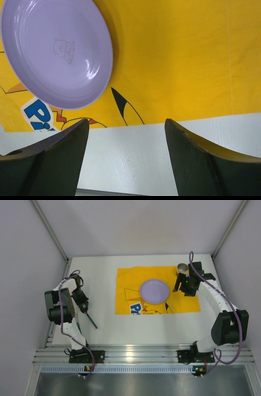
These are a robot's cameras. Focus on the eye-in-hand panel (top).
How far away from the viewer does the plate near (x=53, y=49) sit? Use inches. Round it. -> 11 inches
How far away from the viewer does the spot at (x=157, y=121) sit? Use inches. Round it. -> 11 inches
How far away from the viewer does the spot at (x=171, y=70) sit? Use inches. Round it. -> 9 inches
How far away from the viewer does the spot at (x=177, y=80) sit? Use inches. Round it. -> 9 inches
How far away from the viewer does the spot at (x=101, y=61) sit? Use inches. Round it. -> 10 inches
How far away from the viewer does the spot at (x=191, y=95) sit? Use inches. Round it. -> 10 inches
